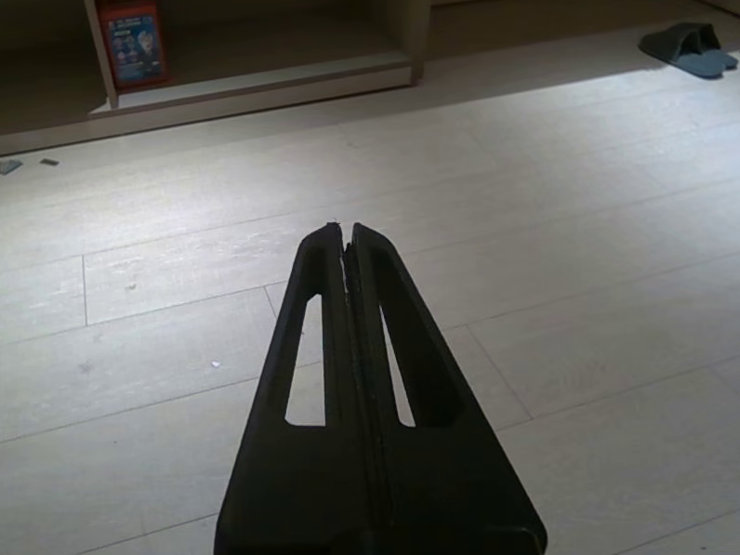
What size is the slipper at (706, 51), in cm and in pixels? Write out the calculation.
Physical span ≈ 22.1 cm
Edge pixels: (661, 31), (736, 65)
Span in the image = √((736 − 661)² + (65 − 31)²) = 82 px
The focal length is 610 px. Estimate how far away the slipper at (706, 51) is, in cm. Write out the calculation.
Depth = focal length × physical span ÷ span in the image = 610 × 22.1 ÷ 82 = 164.4 cm
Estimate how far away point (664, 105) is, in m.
1.543
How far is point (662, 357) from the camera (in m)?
0.941
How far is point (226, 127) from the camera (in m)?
1.513
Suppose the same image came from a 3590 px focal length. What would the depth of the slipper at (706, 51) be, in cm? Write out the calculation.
Depth = focal length × physical span ÷ span in the image = 3590 × 22.1 ÷ 82 = 967.5 cm
